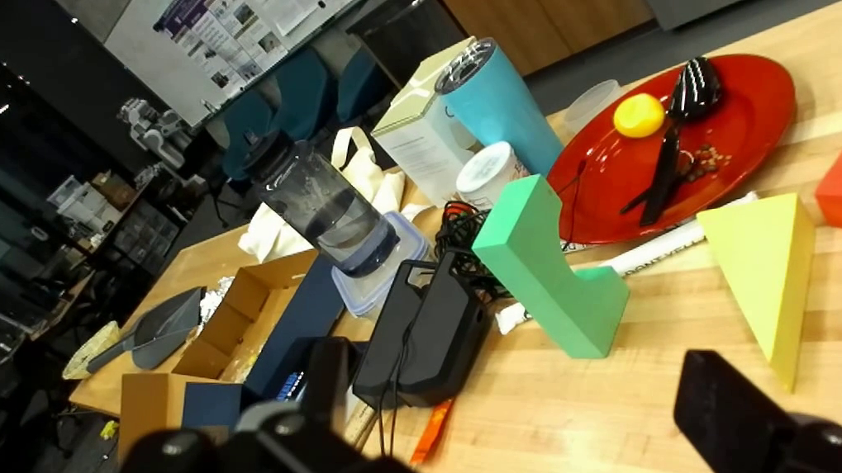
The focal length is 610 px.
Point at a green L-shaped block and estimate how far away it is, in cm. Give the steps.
Pixel: (576, 300)
Opposite edges: (498, 200), (611, 346)
Apparent size = √((611 − 498)² + (346 − 200)²) = 185 px
Real size ≈ 16.2 cm
Depth = focal length × real size / apparent size = 610 × 16.2 / 185 = 53.4 cm
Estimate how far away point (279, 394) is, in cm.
82.6
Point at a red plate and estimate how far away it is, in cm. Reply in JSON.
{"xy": [744, 126], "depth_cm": 57.2}
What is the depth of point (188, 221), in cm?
652.3
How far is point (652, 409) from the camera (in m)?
0.464
